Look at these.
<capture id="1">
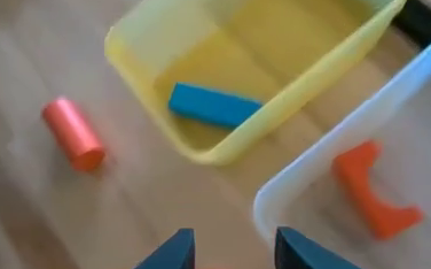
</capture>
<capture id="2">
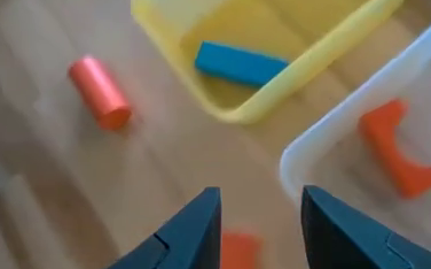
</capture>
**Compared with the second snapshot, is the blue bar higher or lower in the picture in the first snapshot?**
lower

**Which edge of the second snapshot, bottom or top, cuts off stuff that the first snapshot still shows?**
top

